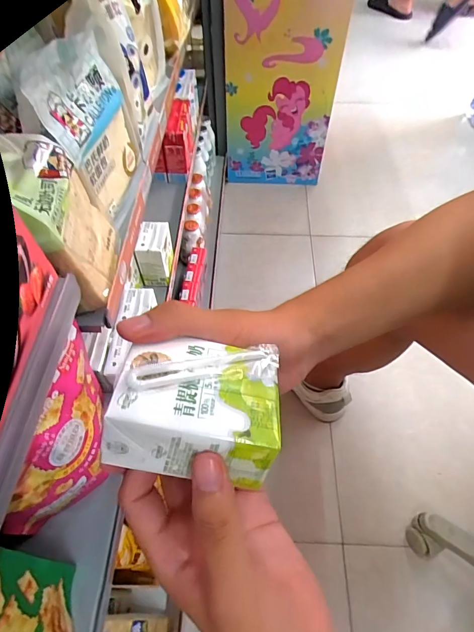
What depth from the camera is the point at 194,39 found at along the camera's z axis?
117.1cm

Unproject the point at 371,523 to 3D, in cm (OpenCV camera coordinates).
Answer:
(25.9, 40.0, 72.5)

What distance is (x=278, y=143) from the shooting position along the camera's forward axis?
1.212 meters

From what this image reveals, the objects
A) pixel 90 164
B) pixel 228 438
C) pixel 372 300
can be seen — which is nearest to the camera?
pixel 228 438

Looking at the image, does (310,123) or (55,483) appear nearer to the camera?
(55,483)

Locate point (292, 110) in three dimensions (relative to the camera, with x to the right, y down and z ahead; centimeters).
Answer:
(16.8, -62.2, 113.6)

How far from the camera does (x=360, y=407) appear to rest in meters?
0.835

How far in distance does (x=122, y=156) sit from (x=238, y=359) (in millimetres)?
327

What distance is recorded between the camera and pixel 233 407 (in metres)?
0.185

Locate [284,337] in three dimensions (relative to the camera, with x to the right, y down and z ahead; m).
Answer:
(0.031, 0.014, 0.241)

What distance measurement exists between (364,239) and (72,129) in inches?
40.41

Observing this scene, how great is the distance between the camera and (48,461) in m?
0.317

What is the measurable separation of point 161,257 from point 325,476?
0.555 meters

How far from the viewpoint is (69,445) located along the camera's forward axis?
1.093 ft

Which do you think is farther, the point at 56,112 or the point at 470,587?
the point at 470,587

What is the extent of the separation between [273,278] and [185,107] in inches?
19.78

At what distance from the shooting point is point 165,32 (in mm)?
616

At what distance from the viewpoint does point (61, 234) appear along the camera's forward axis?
28.1 centimetres

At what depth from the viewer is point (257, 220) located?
4.037 ft

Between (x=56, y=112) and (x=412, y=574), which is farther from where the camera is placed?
(x=412, y=574)

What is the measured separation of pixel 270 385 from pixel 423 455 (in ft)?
2.422

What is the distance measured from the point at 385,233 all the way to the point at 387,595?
643mm

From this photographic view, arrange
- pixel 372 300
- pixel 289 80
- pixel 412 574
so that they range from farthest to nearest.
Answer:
1. pixel 289 80
2. pixel 412 574
3. pixel 372 300
